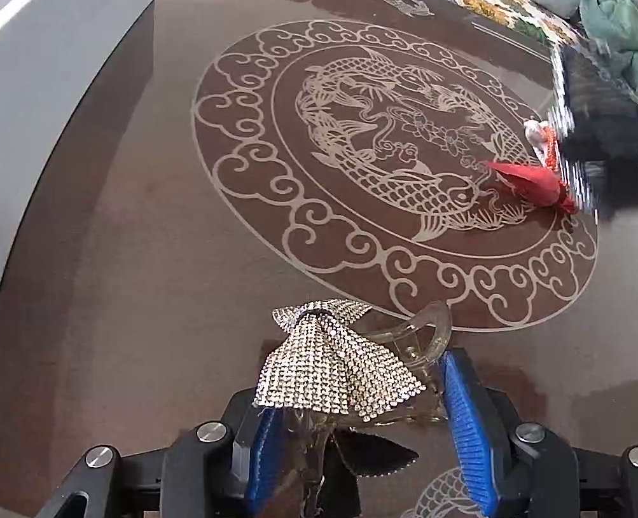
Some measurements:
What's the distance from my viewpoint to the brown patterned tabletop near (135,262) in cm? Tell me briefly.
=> 18.6cm from the camera.
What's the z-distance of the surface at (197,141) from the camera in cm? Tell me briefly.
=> Its depth is about 23.3cm.
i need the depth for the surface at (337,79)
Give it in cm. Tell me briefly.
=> 29.9cm.
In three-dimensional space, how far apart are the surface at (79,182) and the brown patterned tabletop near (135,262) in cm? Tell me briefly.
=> approx 6.9cm
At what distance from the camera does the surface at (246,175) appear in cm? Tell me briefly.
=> It's 22.8cm away.
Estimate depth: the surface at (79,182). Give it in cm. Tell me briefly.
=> Maybe 19.9cm.
